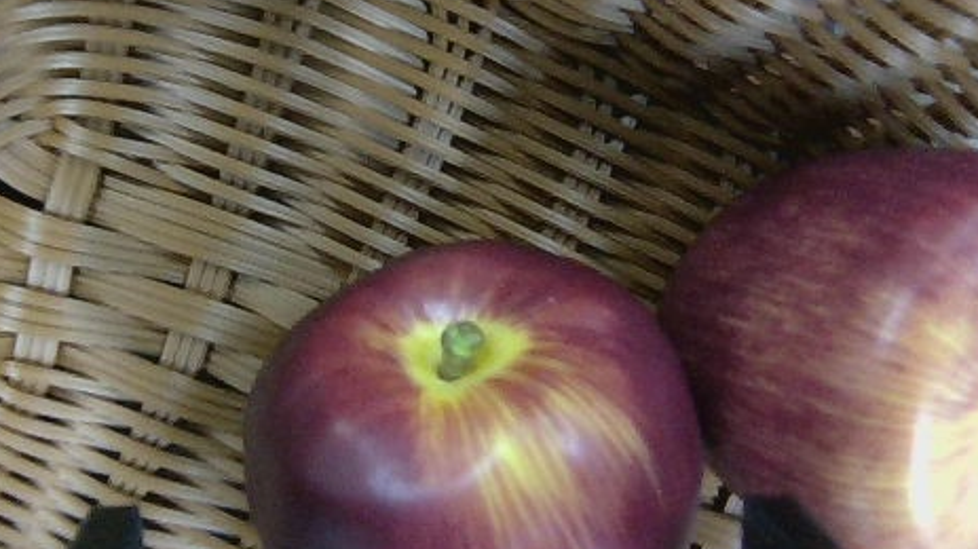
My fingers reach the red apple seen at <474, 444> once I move 0.4 centimetres to the right, 1.9 centimetres up and 1.5 centimetres back.
